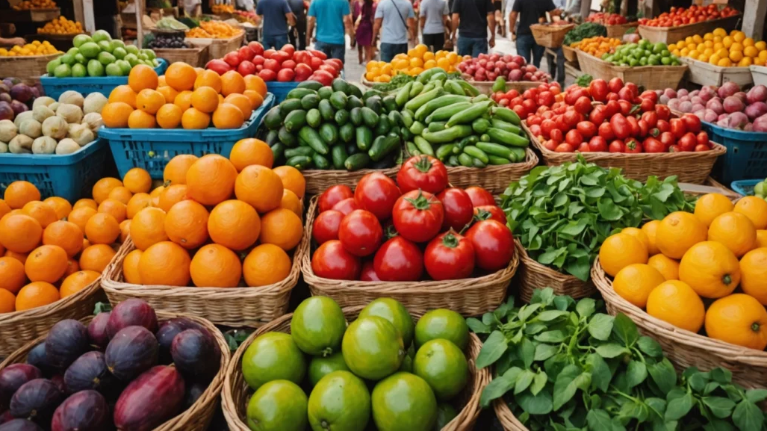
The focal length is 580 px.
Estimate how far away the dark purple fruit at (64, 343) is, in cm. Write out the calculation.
Edges: (65, 319), (65, 368)
True size ≈ 16.3 cm
Size in the image = 368 − 319 = 49 px
Distance = focal length × true size ÷ size in the image = 580 × 16.3 ÷ 49 = 192.9 cm
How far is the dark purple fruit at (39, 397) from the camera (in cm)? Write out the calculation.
Edges: (11, 400), (62, 400)
True size ≈ 15.6 cm
Size in the image = 62 − 11 = 51 px
Distance = focal length × true size ÷ size in the image = 580 × 15.6 ÷ 51 = 177.4 cm
